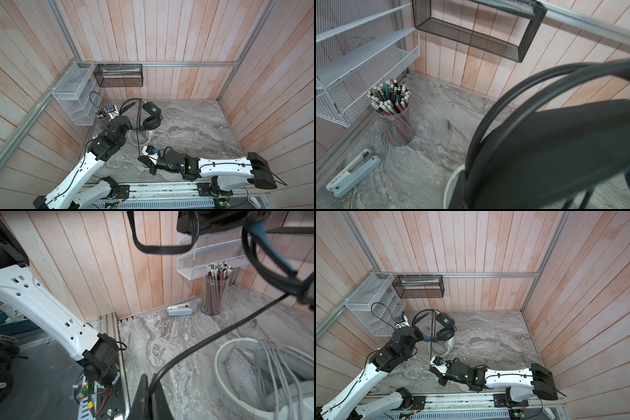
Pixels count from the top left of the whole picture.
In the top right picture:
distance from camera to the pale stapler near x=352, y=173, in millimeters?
329 millimeters
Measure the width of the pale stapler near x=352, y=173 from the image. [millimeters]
48 millimeters
